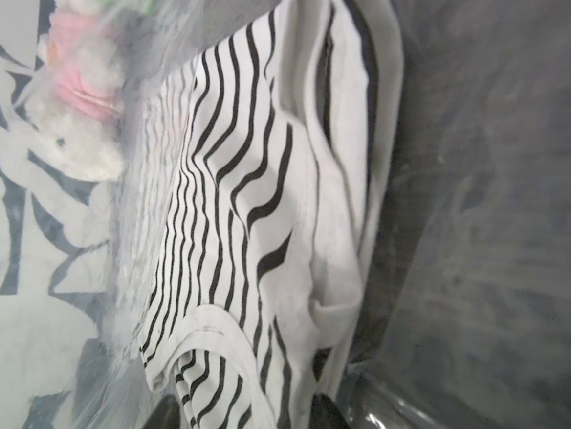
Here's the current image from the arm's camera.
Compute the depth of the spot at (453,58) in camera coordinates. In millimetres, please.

88 mm

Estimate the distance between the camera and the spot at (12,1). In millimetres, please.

457 mm

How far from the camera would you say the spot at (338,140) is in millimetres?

109 mm

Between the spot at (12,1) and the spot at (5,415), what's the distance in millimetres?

596 mm

